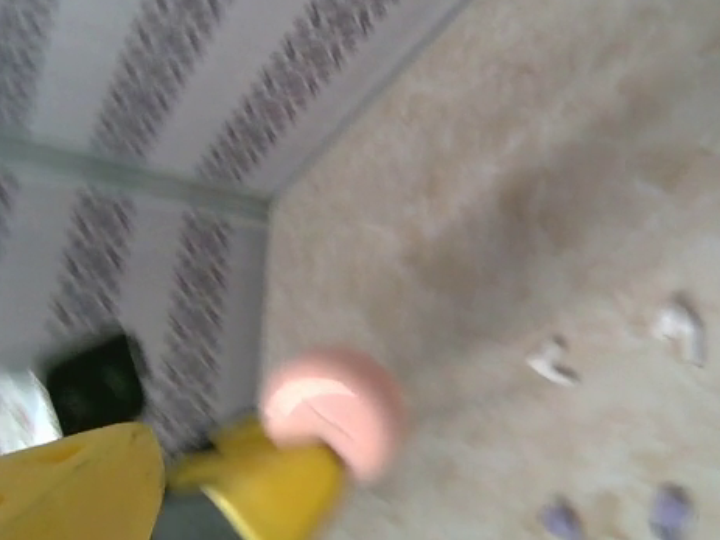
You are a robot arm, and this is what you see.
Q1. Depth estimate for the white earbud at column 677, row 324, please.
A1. About 30.7 centimeters

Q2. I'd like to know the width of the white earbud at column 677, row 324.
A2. About 2.7 centimeters

